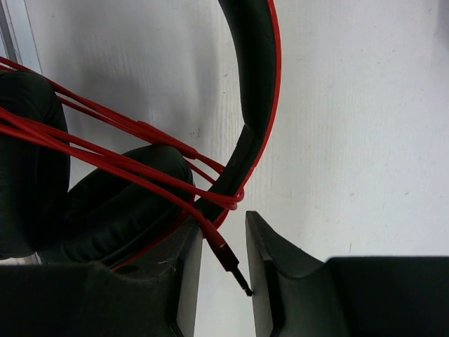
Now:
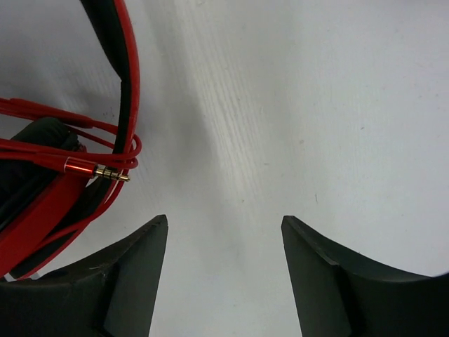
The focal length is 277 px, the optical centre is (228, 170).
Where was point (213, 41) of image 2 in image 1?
[302, 92]
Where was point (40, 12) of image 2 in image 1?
[164, 36]
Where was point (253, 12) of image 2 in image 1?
[342, 75]
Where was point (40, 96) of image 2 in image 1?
[139, 106]
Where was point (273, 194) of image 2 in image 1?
[315, 235]
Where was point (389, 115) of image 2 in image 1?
[432, 187]
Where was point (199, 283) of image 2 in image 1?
[225, 304]
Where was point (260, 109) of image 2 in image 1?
[324, 159]
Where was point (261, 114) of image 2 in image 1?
[324, 162]
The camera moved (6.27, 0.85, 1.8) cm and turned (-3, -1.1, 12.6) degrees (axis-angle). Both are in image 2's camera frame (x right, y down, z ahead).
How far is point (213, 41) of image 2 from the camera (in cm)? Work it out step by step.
Same point in image 1: (302, 92)
Lens distortion: small
With the camera's turn undone = (302, 92) rotated by (3, 1.1, -12.6) degrees = (288, 60)
Shift in x = 288 - 213 = 75 px
Pixels from centre = 288 - 228 = 60 px
Depth = (focal length * move right - pixels from centre * move ahead) / shift = (277 * 6.27 - 60 * 1.8) / 75 = (1736.79 - 108) / 75 = 1628.79 / 75 = 21.7 cm
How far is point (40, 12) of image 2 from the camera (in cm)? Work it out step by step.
Same point in image 1: (164, 36)
Lens distortion: small
With the camera's turn undone = (164, 36) rotated by (3, 1.1, -12.6) degrees = (138, 36)
Shift in x = 138 - 40 = 98 px
Pixels from centre = 138 - 228 = -90 px
Depth = (focal length * move right - pixels from centre * move ahead) / shift = (277 * 6.27 - (-90) * 1.8) / 98 = (1736.79 - (-162)) / 98 = 1898.79 / 98 = 19.4 cm
